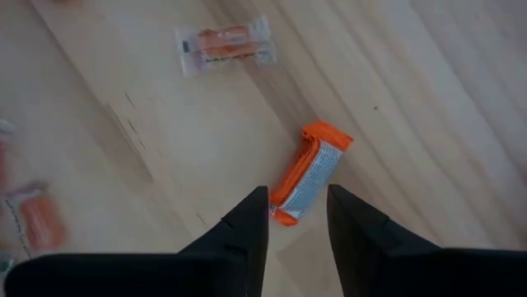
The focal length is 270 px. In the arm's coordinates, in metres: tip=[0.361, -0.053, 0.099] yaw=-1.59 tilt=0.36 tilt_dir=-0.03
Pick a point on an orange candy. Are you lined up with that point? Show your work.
Orange candy: at (310, 172)
Where the gripper would land: (279, 172)
Error right in the image ≈ 0.024 m
Error up in the image ≈ 0.000 m
Image right, in the arm's axes = (cos(yaw), sin(yaw)) = (cos(-1.59), sin(-1.59)) = (-0.019, -1.000)
Image up, in the arm's axes = (-sin(yaw), cos(yaw)) = (1.000, -0.019)
Move = error right × image right + error up × image up = 0.024 × (-0.019, -1.000) + 0.000 × (1.000, -0.019) = (0.000, -0.024) m
New position = tip + move = (0.361, -0.053) + (0.000, -0.024) = (0.361, -0.077) m
Distance to move = √(0.000² + (-0.024)²) = 0.024 m
Lined up (within 0.02 m)? 0.024 ≥ 0.02, so no
